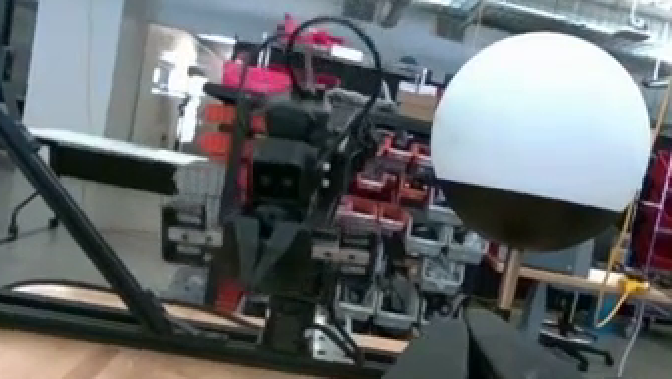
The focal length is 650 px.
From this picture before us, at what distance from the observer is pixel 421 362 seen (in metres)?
0.081

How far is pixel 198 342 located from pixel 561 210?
0.430 meters

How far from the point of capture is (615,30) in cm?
462.0

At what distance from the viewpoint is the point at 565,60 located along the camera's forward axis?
0.524m

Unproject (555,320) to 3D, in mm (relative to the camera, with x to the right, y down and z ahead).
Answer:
(1288, 766, 3644)

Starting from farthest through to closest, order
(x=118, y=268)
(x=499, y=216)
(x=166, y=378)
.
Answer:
1. (x=118, y=268)
2. (x=166, y=378)
3. (x=499, y=216)

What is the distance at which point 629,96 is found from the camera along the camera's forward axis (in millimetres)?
523

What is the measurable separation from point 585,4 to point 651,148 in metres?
4.595

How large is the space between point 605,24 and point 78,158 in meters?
3.719

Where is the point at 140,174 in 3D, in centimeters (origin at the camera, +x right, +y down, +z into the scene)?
(-116.8, -8.4, 403.5)

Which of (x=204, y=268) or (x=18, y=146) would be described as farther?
(x=18, y=146)

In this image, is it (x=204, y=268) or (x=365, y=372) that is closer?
(x=204, y=268)

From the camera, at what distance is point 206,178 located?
2745mm

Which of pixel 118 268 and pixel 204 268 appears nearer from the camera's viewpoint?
pixel 204 268

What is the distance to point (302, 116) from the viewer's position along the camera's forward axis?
58.5 centimetres

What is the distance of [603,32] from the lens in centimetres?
463.8

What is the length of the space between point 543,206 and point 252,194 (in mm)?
245

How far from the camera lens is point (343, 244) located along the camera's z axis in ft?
1.863

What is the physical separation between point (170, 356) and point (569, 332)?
3.349 m

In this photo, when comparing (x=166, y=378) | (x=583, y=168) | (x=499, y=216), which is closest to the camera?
(x=583, y=168)

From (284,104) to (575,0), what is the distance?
4.607 m

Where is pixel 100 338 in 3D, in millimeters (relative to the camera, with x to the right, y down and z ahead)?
(-256, 164, 727)

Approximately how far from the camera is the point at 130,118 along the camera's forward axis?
5.027m
